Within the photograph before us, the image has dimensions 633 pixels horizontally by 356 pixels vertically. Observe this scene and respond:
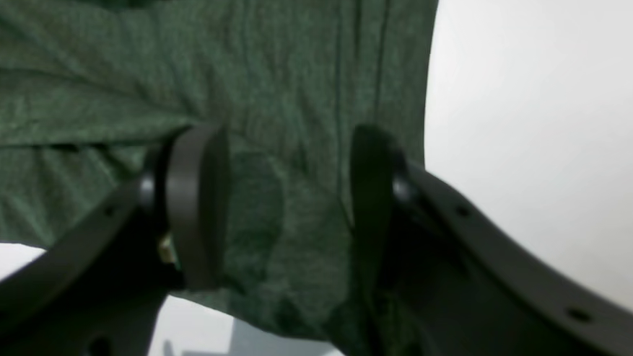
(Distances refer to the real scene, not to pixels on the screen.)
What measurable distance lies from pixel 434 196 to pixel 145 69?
135mm

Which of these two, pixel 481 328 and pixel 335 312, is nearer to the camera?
pixel 481 328

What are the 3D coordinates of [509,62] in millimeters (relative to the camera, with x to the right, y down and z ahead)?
(71, -43, 147)

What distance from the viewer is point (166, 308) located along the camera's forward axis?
0.592 ft

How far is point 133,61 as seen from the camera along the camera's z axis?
16.4 cm

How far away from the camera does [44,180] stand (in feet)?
0.546

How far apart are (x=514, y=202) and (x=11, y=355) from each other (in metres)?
0.153

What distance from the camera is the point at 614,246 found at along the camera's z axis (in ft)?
0.482

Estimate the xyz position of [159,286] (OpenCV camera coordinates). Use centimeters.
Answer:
(-3.7, 2.5, 9.2)

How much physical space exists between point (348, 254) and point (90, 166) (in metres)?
0.115

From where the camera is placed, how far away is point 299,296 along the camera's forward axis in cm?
14.1

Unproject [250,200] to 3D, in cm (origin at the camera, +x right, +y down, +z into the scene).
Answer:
(-2.6, 0.9, 15.1)

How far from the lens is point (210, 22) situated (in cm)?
15.5

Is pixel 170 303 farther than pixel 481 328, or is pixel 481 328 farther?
pixel 170 303

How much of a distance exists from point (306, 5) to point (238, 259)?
9.9 cm

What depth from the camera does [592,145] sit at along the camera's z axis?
145mm

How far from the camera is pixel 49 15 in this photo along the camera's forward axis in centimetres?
16.7

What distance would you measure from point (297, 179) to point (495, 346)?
0.099 meters

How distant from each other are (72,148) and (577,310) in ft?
0.600

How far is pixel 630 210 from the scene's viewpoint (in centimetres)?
14.5

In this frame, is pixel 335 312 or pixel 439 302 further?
pixel 335 312
